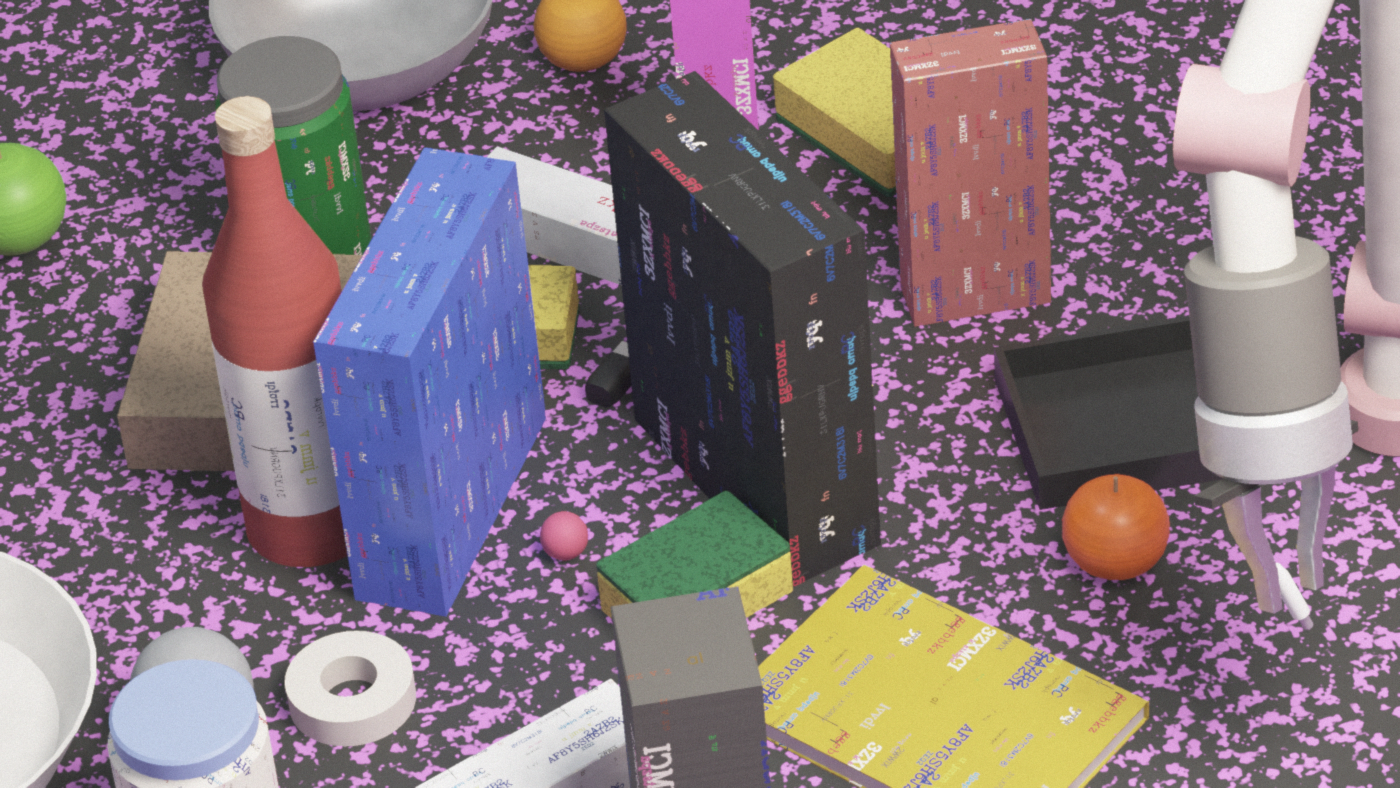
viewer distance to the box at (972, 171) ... 2.64 meters
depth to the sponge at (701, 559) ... 2.51 meters
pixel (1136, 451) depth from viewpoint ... 2.61 meters
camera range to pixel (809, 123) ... 2.83 meters
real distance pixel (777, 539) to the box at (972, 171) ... 0.27 meters
